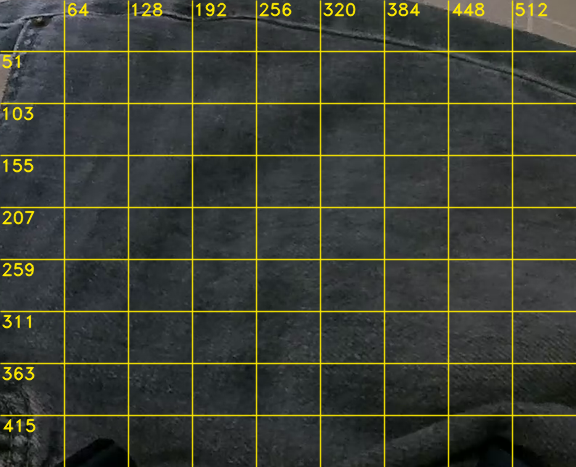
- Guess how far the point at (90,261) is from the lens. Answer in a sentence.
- The point at (90,261) sits about 15.5 cm away.
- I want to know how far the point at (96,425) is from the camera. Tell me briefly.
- 13.2 cm.
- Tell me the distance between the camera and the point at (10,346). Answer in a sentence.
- That's 14.3 cm.
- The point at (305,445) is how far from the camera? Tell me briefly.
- About 12.7 cm.
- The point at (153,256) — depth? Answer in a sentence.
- That's 15.5 cm.
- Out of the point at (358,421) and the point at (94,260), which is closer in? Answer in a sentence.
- The nearer one is the point at (358,421).
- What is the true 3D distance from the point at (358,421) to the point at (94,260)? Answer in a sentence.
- The distance is about 8.9 cm.
